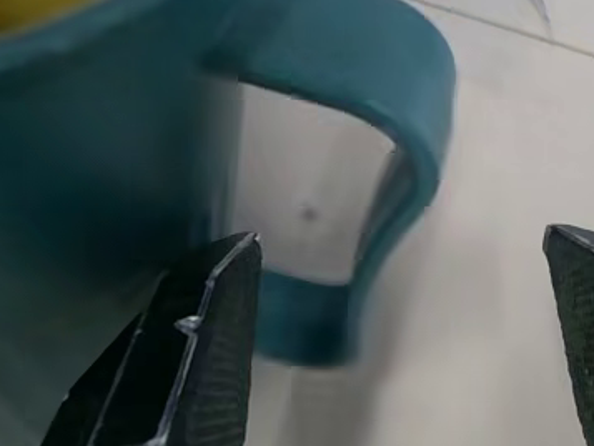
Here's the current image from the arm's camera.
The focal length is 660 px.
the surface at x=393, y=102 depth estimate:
6.8 centimeters
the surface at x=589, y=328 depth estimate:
8.2 centimeters
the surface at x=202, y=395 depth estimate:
6.7 centimeters
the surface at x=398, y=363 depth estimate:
13.1 centimeters
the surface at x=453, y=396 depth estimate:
12.8 centimeters
